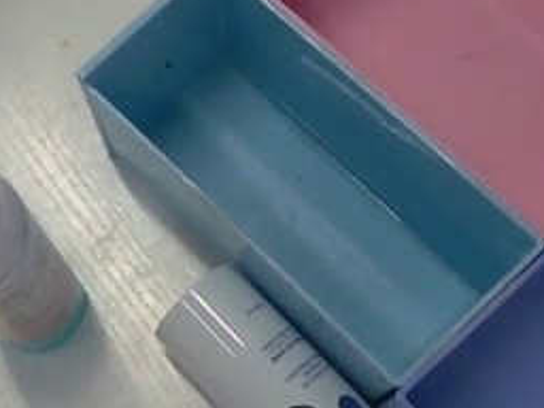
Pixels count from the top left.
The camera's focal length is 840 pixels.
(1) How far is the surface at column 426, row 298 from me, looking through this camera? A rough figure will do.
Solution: 37 cm.
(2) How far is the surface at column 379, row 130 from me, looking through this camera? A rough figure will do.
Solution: 34 cm.
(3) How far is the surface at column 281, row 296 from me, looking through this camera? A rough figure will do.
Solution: 32 cm.
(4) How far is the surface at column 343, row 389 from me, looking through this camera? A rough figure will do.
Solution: 32 cm.
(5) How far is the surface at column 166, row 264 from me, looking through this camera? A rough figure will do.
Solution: 37 cm.
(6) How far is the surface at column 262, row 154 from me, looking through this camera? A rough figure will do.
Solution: 39 cm.
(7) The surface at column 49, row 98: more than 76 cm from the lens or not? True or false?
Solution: False.
